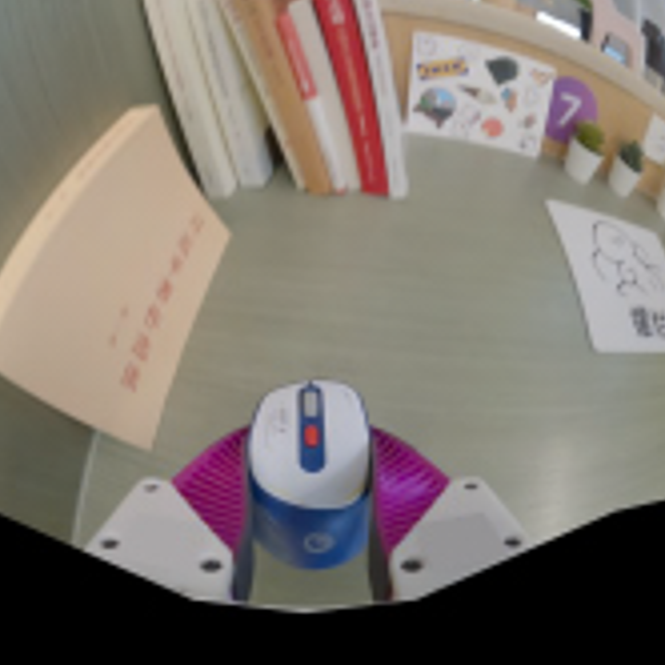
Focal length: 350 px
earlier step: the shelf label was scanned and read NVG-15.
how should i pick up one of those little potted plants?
grip it gently by the white pot rather than the plant, and keep it upright so nothing spills.
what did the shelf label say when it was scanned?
the shelf label read NVG-15.
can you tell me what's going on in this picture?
a gripper with purple ridged fingers is holding a blue and white object over a grey-green desk, with books, cards and small potted plants around it.
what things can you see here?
there are several books, a blue and white gadget in the gripper, a sheet of stickers, a card with a line drawing, a purple circle with a 7 on it and some little potted plants.
Is the surface at column 462, row 434 more in the foreground than the grey-green table at column 458, row 330? True or false?
True
